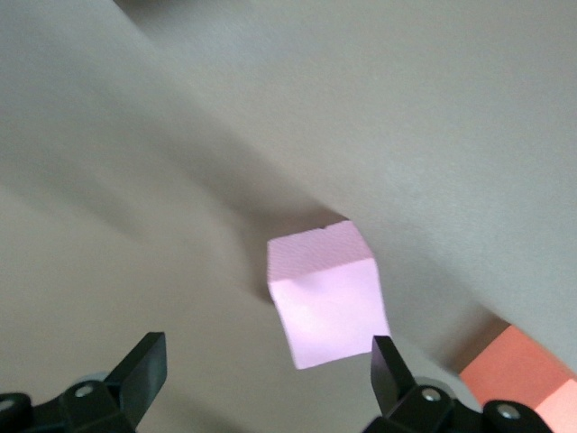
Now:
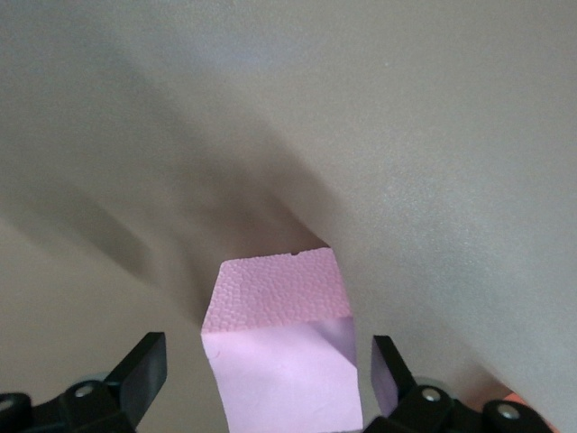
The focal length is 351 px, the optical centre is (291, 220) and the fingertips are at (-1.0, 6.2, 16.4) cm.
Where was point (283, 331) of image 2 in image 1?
[326, 274]
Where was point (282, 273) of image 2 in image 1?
[317, 241]
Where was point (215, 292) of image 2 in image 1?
[269, 259]
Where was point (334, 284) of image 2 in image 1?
[358, 241]
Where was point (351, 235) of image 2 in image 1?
[364, 209]
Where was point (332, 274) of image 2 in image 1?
[354, 236]
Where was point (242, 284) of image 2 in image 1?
[289, 251]
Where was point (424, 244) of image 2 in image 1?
[421, 209]
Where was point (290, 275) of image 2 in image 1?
[323, 241]
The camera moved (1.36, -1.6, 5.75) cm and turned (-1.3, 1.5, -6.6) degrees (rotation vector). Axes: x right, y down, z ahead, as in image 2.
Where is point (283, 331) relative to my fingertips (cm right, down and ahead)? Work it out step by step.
Match in image 1: (326, 274)
Lens distortion: small
With the camera's turn undone = (326, 274) rotated by (1.3, -1.5, 6.6) degrees = (311, 269)
Shift in y = 269 - 331 = -62 px
Pixels from centre = 269 - 220 = 49 px
Depth = (focal length * move down - pixels from centre * move ahead) / shift = (351 * (-1.6) - 49 * 5.75) / (-62) = (-561.6 - 281.75) / (-62) = -843.35 / (-62) = 13.6 cm
Right of the camera = (x - centre x) * depth / focal length = (283 - 291) * 13.6 / 351 = -0.3 cm
Down from the camera = (y - centre y) * depth / focal length = (331 - 220) * 13.6 / 351 = 4.3 cm
From the fingertips = (right, down, depth) - fingertips = (-0.3, 4.3, 13.6) - (-1.0, 6.2, 16.4) = (0.7, -1.9, -2.8) cm
Would closing now pinch that exact spot? no
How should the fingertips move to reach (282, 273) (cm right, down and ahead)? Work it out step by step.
Match in image 1: (317, 241)
Lens distortion: small
With the camera's turn undone = (317, 241) rotated by (1.3, -1.5, 6.6) degrees = (306, 235)
Shift in y = 235 - 273 = -38 px
Pixels from centre = 235 - 220 = 15 px
Depth = (focal length * move down - pixels from centre * move ahead) / shift = (351 * (-1.6) - 15 * 5.75) / (-38) = (-561.6 - 86.25) / (-38) = -647.85 / (-38) = 17.0 cm
Right of the camera = (x - centre x) * depth / focal length = (282 - 291) * 17.0 / 351 = -0.4 cm
Down from the camera = (y - centre y) * depth / focal length = (273 - 220) * 17.0 / 351 = 2.6 cm
From the fingertips = (right, down, depth) - fingertips = (-0.4, 2.6, 17.0) - (-1.0, 6.2, 16.4) = (0.6, -3.6, 0.6) cm
Would closing now pinch that exact spot? no
